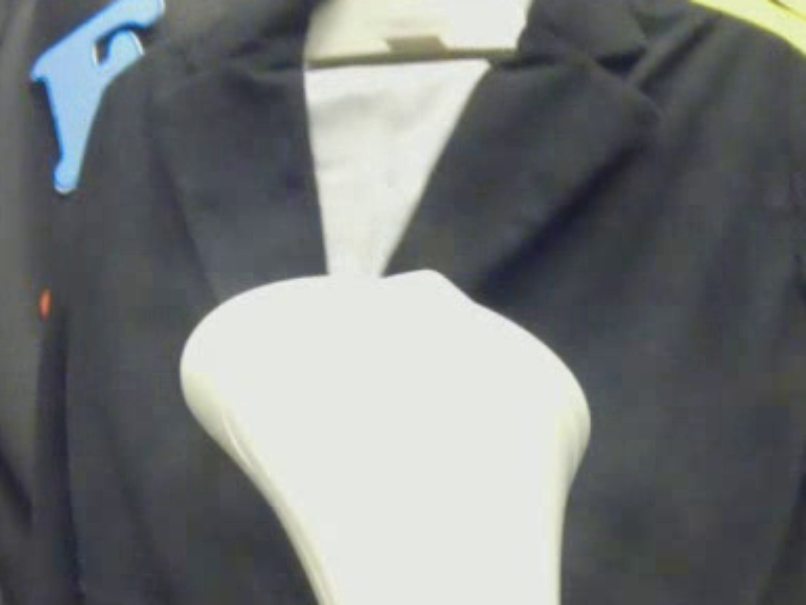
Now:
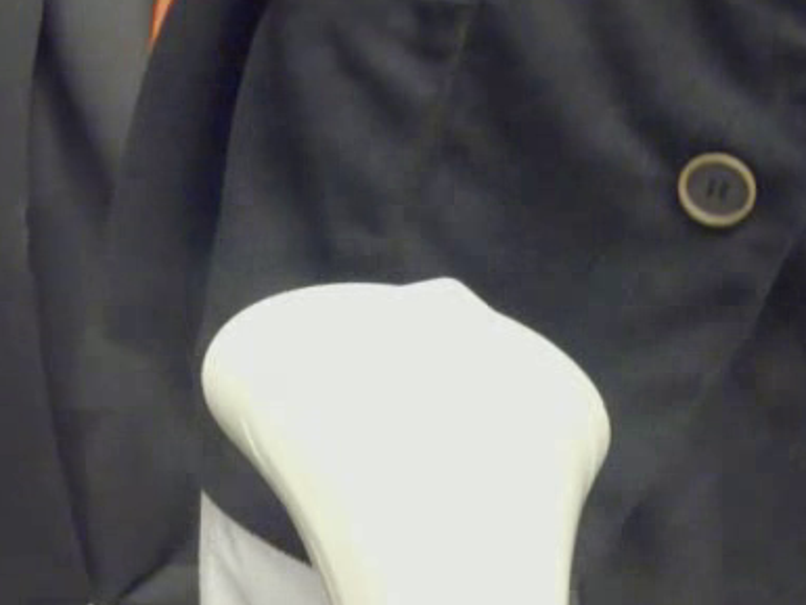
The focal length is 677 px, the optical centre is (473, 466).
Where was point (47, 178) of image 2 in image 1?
out of view
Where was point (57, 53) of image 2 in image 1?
out of view
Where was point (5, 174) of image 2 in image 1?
out of view
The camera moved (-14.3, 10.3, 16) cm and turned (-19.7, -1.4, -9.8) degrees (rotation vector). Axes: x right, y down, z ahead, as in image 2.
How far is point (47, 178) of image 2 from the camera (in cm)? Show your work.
Match in image 1: out of view, so can't triangulate
Depth ≈ 62.1 cm
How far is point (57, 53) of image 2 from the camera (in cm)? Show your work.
Match in image 1: out of view, so can't triangulate
Depth ≈ 51.2 cm
